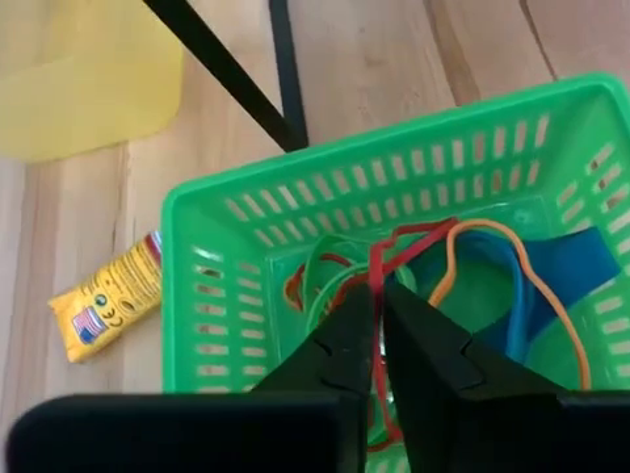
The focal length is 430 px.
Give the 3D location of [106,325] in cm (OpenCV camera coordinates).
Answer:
(-9.2, 4.0, 19.7)

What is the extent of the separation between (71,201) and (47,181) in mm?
26

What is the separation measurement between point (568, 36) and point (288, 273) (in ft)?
0.55

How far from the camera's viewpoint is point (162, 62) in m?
0.24

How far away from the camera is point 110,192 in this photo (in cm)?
24.5

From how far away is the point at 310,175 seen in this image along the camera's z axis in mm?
150

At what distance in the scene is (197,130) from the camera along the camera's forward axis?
9.41 inches

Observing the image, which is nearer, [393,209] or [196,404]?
[196,404]

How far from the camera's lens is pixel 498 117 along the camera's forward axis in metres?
0.13

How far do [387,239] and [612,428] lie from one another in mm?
144

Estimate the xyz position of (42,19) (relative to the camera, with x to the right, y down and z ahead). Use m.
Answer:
(-0.186, -0.149, 0.305)

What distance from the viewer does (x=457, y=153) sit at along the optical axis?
0.472 ft

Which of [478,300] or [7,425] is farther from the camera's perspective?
[7,425]

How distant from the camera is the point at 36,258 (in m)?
0.25

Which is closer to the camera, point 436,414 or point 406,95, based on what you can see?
point 436,414

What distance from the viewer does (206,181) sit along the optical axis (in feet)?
0.50

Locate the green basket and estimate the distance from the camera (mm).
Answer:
(229, 216), 167 mm

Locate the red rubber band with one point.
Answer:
(378, 267)

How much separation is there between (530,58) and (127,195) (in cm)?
21.6
